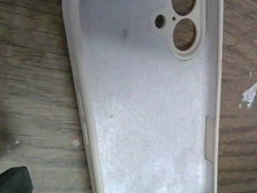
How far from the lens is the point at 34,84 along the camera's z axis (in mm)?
107

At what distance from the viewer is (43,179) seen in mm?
123

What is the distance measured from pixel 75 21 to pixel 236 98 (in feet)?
0.389

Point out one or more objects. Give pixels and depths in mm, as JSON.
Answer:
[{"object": "pale phone case", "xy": [145, 109], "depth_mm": 137}]

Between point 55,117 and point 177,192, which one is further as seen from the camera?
point 177,192

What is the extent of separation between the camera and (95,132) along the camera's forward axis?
0.409 feet

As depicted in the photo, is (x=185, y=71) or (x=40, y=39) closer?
(x=40, y=39)

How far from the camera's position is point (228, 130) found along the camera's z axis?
0.181 meters

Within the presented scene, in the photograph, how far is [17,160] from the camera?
0.114 meters

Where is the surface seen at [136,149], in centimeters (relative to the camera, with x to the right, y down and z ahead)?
(0.4, 2.7, 14.2)

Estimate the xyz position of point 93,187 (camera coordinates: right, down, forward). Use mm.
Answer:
(-17, 44, 136)

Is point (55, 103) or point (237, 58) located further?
point (237, 58)

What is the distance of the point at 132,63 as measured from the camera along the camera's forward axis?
0.414 feet

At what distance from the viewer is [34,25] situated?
100 millimetres

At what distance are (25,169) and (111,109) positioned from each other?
0.046 m

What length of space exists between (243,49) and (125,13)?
87mm

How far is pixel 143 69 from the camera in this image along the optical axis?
0.130m

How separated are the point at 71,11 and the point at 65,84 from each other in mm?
30
